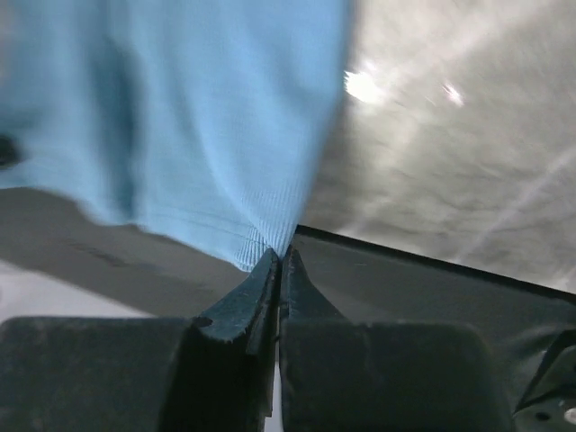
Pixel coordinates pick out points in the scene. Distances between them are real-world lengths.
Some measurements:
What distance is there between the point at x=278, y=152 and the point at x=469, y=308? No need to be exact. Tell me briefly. About 5 in.
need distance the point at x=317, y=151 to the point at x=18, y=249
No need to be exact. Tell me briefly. Looks like 12 in.
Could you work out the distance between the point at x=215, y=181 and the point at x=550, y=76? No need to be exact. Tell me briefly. 6 in
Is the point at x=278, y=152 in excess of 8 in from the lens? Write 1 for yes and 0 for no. 0
